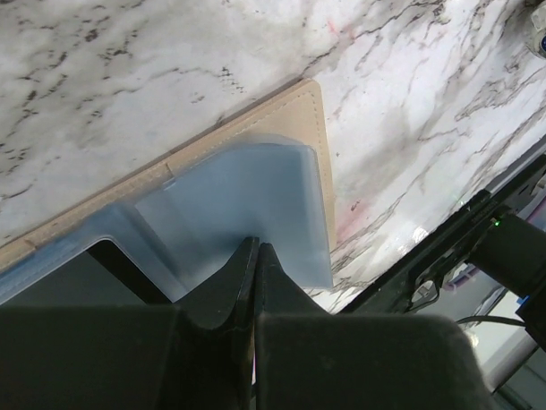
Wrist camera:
Depth of point (x=113, y=86) from the viewer?
(a) 13.8 cm (b) 8.9 cm
-> (b)
From where this photo was taken, how far away is point (x=447, y=286)?
(a) 39.8 cm (b) 58.7 cm
-> (a)
For this image, determine the depth of point (x=146, y=343).
(a) 6.7 cm (b) 14.4 cm (c) 3.1 cm
-> (c)
Along the viewing direction, how far away is point (x=188, y=308)?
(a) 14.5 cm (b) 7.7 cm
-> (b)
Checking: how far is point (x=362, y=166) from my camera right now?
(a) 17.6 cm (b) 34.0 cm (c) 65.8 cm
-> (a)
I want to know how far point (x=519, y=98) is from the camera.
(a) 34.5 cm (b) 11.7 cm (c) 16.7 cm (d) 24.0 cm
-> (d)
Please report the distance between the lens and point (x=475, y=25).
(a) 16.4 cm (b) 30.8 cm
-> (a)
